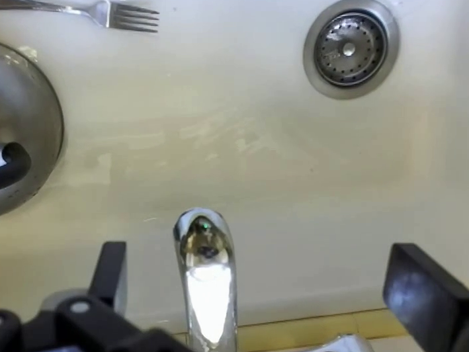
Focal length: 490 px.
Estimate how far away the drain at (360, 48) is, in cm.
56.9
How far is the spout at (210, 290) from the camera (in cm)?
24.5
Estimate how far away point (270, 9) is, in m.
0.538
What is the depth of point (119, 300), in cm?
13.5
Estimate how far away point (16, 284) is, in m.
0.585
